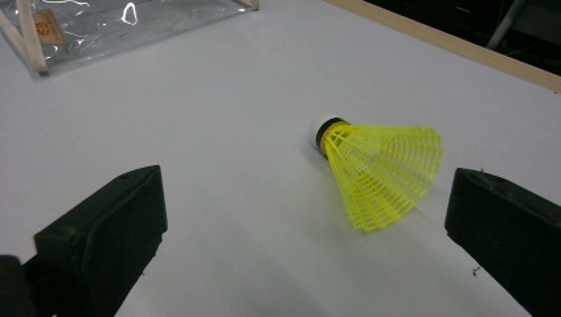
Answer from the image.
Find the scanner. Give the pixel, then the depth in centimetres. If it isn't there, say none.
none
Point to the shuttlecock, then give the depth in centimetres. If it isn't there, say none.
(377, 172), 18.9cm
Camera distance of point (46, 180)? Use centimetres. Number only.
18.2
